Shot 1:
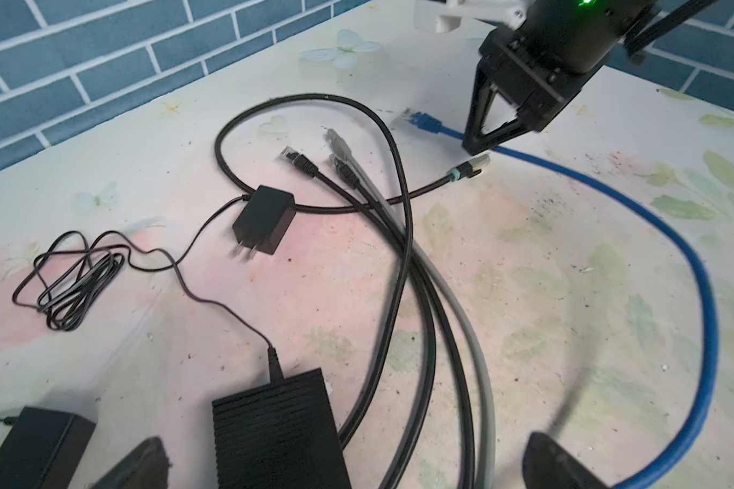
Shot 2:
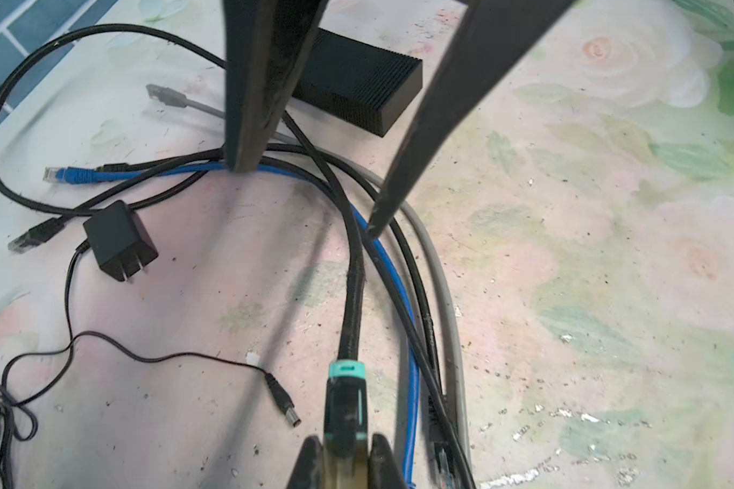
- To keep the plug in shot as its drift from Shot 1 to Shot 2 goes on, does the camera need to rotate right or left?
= left
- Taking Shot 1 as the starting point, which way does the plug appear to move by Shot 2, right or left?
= left
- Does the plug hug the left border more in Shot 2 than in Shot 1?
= yes
